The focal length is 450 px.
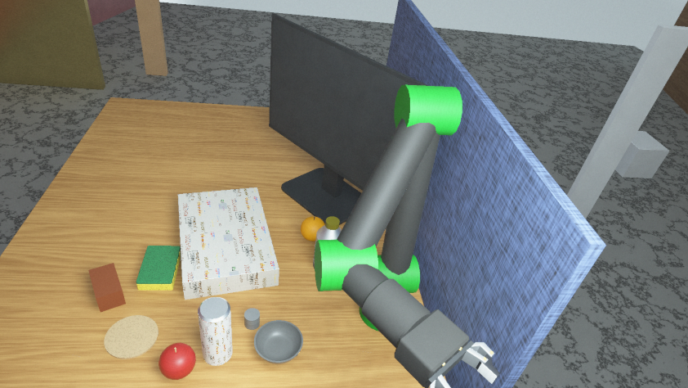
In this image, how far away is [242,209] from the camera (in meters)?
1.077

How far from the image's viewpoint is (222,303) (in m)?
0.756

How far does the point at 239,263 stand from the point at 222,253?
49 mm

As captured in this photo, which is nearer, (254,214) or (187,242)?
(187,242)

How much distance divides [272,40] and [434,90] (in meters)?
0.629

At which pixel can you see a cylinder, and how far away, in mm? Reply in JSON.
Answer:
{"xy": [252, 318], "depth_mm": 863}

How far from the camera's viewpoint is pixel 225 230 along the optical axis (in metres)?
1.014

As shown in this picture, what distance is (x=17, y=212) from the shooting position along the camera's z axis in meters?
2.050

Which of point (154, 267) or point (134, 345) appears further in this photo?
point (154, 267)

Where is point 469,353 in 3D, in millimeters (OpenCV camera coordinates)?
(160, 203, 572)

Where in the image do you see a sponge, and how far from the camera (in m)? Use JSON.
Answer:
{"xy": [158, 268], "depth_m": 0.937}

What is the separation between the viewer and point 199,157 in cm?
132.1

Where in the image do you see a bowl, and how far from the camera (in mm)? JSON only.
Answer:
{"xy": [278, 341], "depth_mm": 859}

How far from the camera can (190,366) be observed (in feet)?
2.505

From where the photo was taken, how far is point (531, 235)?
65.8cm

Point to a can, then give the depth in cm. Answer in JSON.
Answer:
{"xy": [216, 331], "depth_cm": 74.3}

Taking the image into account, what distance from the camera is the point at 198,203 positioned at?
42.35 inches

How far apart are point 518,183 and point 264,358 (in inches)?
20.72

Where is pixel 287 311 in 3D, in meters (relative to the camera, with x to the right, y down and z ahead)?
(-0.117, 0.242, 0.922)

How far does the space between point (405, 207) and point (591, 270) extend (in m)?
1.871
